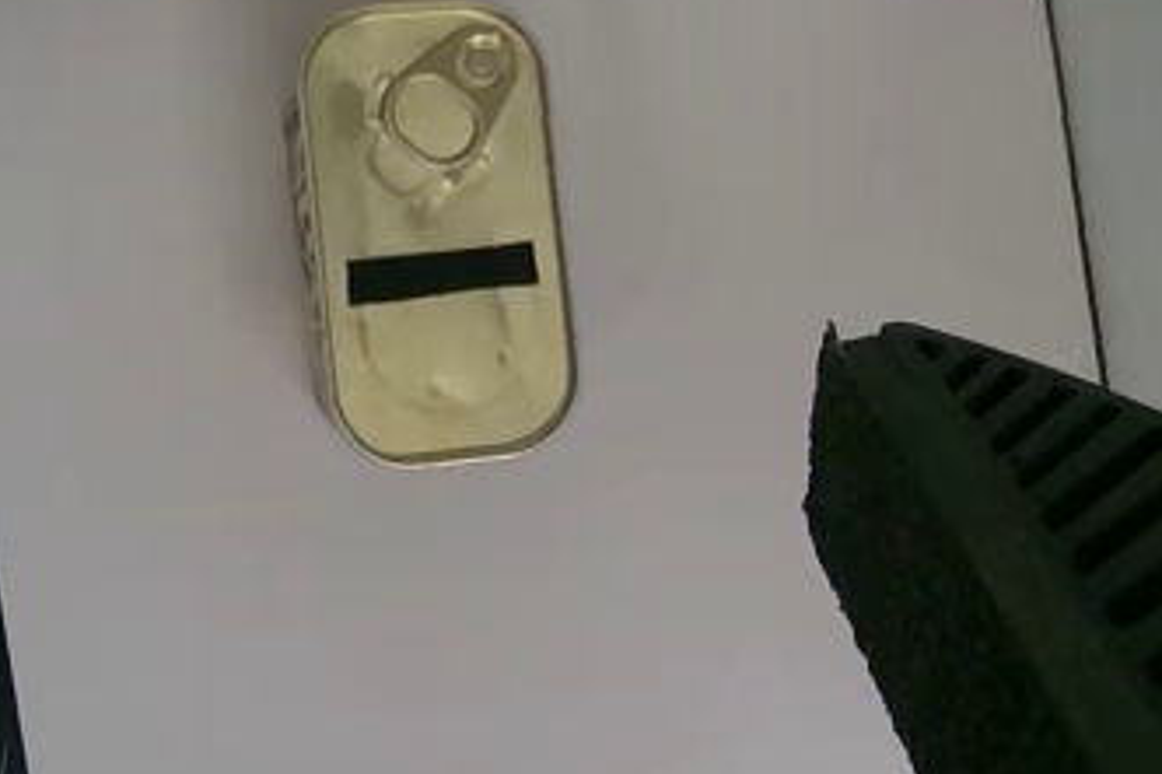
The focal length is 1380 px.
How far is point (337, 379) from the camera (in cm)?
29.7
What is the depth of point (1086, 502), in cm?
9.0
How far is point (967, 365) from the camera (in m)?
0.106
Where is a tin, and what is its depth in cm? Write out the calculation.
Pixel: (439, 232)
Opposite edges: (403, 1), (454, 461)
Span in pixels = √((454 − 403)² + (461 − 1)²) = 463 px
True span ≈ 10.1 cm
Depth = focal length × true span / span in pixels = 1380 × 10.1 / 463 = 30.1 cm
